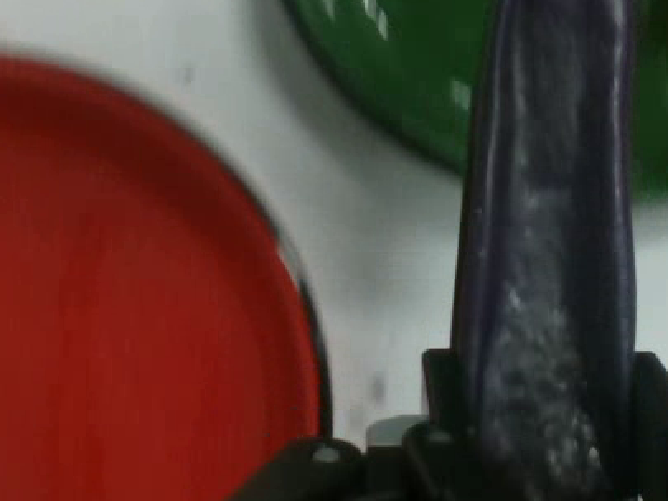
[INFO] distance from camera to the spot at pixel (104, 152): 32.8 centimetres
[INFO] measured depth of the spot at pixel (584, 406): 16.9 centimetres
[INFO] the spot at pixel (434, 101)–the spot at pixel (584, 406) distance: 17.2 centimetres
